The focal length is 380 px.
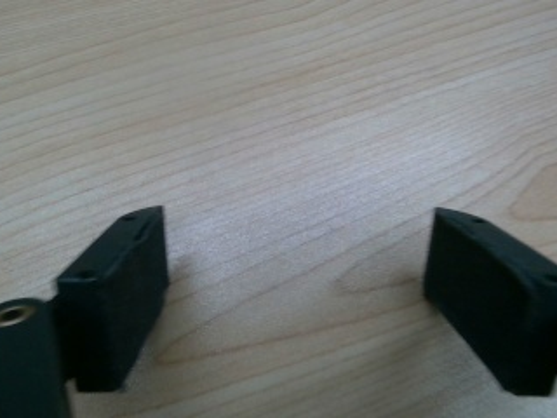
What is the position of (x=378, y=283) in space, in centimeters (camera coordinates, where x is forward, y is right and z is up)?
(11.0, 2.9, -2.1)

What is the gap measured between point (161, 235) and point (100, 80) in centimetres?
8.9

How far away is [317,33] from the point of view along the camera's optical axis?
0.158 m

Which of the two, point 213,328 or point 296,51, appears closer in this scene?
point 213,328

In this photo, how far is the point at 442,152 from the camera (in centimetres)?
13.2

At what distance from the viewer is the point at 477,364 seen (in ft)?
0.336

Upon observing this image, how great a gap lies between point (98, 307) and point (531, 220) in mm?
126

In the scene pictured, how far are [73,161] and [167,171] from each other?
0.033m

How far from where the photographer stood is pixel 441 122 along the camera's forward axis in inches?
5.42

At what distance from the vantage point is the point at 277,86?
0.471 ft

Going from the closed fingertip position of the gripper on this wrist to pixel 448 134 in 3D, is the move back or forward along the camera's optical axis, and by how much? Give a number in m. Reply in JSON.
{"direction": "forward", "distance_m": 0.022}

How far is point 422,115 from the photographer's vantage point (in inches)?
5.47

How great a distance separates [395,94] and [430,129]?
19 millimetres

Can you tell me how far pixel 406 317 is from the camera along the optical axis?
0.106 m

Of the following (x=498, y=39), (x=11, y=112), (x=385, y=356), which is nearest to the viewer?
(x=385, y=356)

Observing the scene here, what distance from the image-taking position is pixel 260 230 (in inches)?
4.57

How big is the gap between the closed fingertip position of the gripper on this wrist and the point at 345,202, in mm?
21

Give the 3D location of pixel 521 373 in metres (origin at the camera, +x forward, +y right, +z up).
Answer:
(0.069, 0.043, -0.029)

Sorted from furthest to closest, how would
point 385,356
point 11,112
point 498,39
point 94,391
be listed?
point 498,39, point 11,112, point 385,356, point 94,391

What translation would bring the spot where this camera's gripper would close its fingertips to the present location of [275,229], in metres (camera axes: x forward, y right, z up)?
(0.003, -0.005, 0.001)

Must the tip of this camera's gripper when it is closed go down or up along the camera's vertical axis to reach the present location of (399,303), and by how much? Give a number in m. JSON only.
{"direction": "down", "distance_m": 0.019}

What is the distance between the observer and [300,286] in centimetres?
10.9

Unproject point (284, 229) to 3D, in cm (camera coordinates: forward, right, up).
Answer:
(11.7, 0.2, -0.6)

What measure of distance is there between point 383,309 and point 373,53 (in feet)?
0.335

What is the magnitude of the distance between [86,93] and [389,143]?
0.113m

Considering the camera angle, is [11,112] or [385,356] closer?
[385,356]

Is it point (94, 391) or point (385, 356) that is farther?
point (385, 356)
